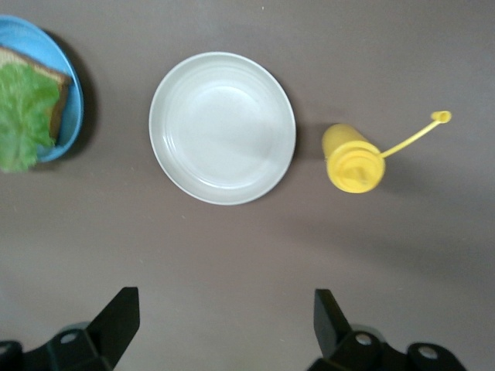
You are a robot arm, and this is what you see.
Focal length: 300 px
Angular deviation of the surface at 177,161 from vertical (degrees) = 71
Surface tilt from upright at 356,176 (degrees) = 79
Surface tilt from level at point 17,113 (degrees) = 12
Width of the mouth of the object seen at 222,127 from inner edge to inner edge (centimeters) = 19.0
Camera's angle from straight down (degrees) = 22
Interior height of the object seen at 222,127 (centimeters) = 1.7
